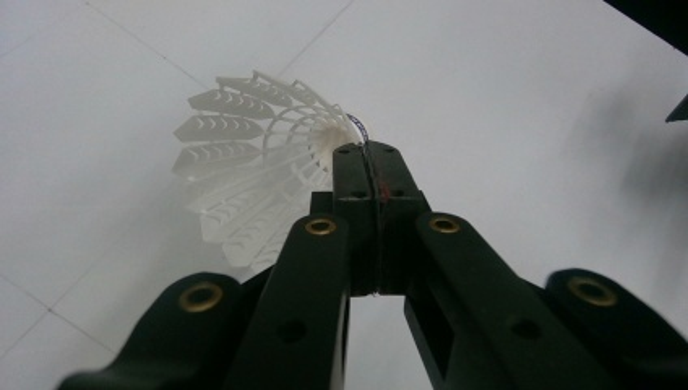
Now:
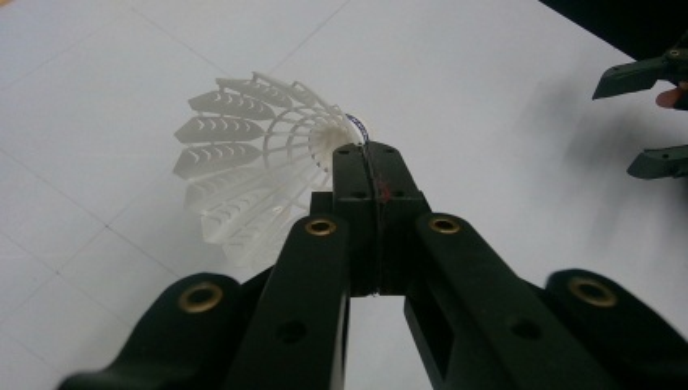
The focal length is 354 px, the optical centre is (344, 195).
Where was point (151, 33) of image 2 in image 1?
[120, 36]
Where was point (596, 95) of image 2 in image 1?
[672, 117]
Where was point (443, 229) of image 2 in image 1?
on the gripper
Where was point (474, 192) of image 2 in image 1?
[518, 235]
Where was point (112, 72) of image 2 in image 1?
[69, 89]
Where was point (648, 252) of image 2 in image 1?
out of view
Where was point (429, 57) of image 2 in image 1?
[461, 63]
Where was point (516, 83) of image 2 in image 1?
[564, 94]
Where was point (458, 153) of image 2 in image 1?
[498, 186]
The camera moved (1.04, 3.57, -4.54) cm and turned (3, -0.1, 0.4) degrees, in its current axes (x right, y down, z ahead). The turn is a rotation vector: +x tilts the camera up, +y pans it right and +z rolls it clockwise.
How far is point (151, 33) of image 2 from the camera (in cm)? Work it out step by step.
Same point in image 1: (120, 36)
Lens distortion: small
Corrected for the turn = (120, 36) rotated by (-3, 0.1, -0.4) degrees = (125, 59)
Disparity in x = 125 − 151 = -26 px
Pixels from centre = 125 − 344 = -219 px
Depth = (focal length × move right − pixels from centre × move ahead) / disparity = (354 × 1.04 − (-219) × (-4.54)) / (-26) = (368.16 − 994.26) / (-26) = -626.1 / (-26) = 24.1 cm
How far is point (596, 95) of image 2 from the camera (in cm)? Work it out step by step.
Same point in image 1: (672, 117)
Lens distortion: small
Corrected for the turn = (672, 117) rotated by (-3, 0.1, -0.4) degrees = (669, 134)
Disparity in x = 669 − 596 = 73 px
Pixels from centre = 669 − 344 = 325 px
Depth = (focal length × move right − pixels from centre × move ahead) / disparity = (354 × 1.04 − 325 × (-4.54)) / 73 = (368.16 − (-1475.5)) / 73 = 1843.66 / 73 = 25.3 cm
